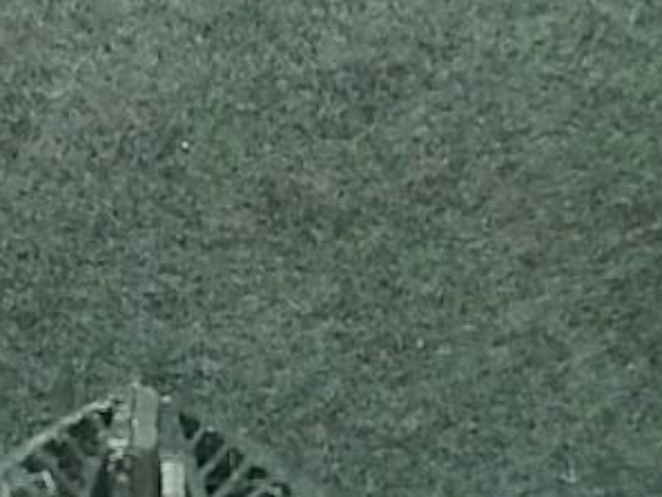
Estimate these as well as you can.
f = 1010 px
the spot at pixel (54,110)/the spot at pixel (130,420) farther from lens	spot at pixel (54,110)
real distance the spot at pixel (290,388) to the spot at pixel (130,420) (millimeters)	28
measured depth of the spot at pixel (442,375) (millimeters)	145
